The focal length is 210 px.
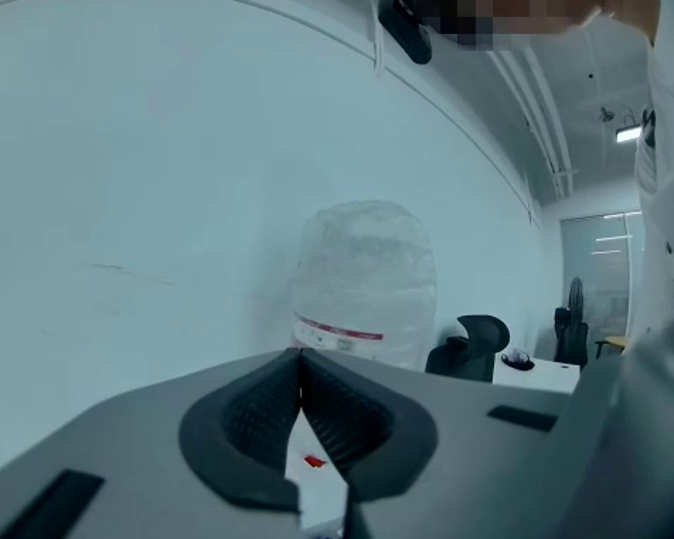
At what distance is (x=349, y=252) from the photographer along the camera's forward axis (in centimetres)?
28.8

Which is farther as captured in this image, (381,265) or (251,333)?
(251,333)

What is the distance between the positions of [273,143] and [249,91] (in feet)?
0.53

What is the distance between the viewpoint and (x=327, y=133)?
51.1cm

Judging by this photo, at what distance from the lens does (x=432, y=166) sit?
0.79m

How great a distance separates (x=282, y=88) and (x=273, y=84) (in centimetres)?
2.6

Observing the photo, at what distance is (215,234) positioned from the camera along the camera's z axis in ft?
1.20

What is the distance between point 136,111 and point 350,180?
549 millimetres

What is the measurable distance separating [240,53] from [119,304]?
0.68 meters

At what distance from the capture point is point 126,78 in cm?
21.3

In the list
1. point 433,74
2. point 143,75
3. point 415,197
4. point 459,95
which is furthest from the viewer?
point 459,95

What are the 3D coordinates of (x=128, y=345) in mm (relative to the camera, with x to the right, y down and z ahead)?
(-380, 160, 277)

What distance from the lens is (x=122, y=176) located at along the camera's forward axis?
25.5 cm

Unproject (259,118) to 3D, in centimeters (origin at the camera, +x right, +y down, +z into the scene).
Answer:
(-17.1, -35.8, 40.4)

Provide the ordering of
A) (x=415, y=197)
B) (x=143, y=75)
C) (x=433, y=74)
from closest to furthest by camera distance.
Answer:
1. (x=143, y=75)
2. (x=415, y=197)
3. (x=433, y=74)

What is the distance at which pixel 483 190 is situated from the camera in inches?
43.86

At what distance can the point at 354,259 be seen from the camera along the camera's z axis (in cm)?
28.8

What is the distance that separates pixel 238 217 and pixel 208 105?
0.910ft

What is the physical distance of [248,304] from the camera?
40.8 centimetres

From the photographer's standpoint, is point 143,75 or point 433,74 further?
point 433,74

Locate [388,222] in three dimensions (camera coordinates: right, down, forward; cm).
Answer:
(7.4, -6.5, 30.0)

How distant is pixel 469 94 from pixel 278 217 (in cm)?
181.9
